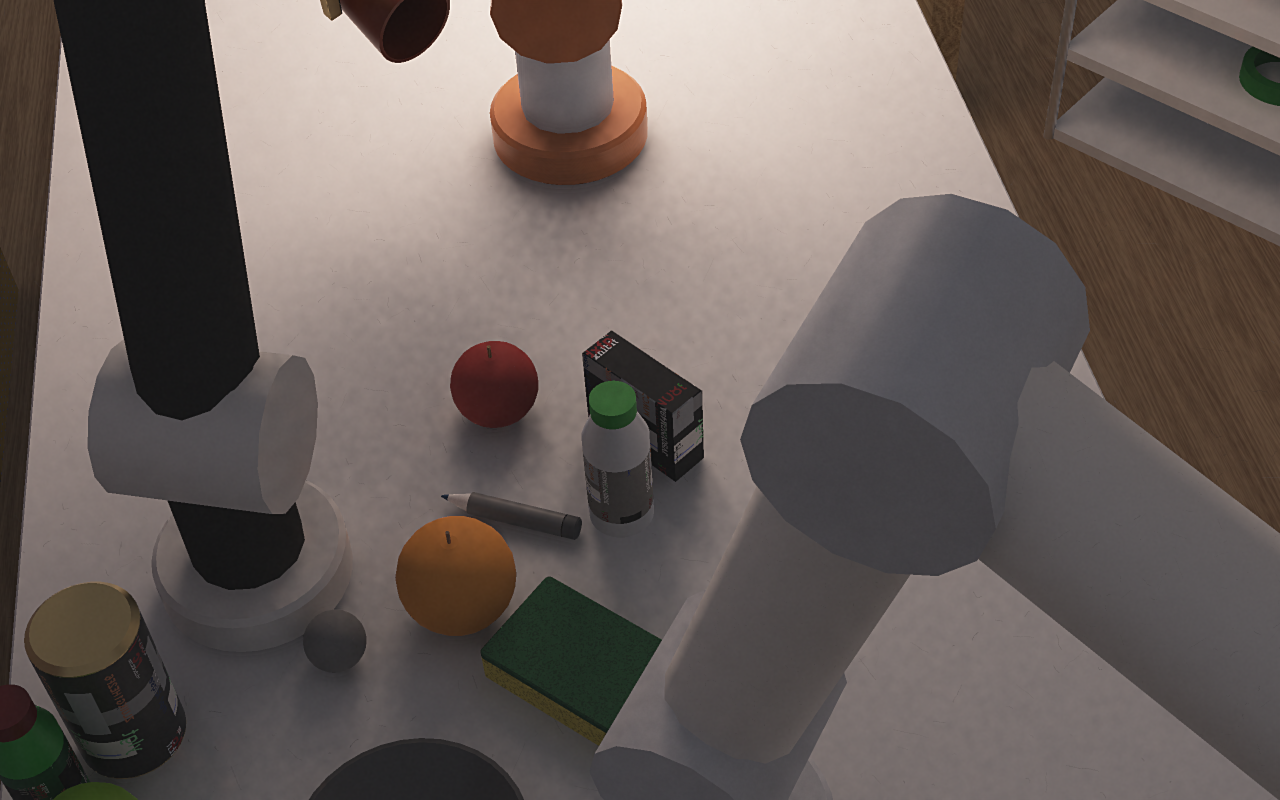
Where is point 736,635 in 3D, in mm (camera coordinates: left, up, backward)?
(-44, -107, -796)

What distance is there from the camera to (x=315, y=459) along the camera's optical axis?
1244 millimetres

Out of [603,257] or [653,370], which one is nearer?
[653,370]

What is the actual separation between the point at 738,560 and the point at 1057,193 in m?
1.629

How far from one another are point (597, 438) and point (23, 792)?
0.402 metres

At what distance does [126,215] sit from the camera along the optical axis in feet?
3.080

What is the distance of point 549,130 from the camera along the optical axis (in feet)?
4.653

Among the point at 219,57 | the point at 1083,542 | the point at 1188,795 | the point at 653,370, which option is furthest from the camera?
the point at 219,57

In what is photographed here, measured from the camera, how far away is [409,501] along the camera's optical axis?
3.987 ft

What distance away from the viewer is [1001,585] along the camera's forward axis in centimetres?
114.7

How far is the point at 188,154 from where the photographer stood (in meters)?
0.926

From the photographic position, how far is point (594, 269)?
1361mm

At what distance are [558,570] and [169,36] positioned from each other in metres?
0.450

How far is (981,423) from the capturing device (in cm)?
61.5

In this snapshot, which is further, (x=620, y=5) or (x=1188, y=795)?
(x=620, y=5)

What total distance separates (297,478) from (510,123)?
0.456 meters

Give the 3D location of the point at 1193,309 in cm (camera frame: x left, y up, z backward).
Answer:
(-67.3, 11.0, -213.7)
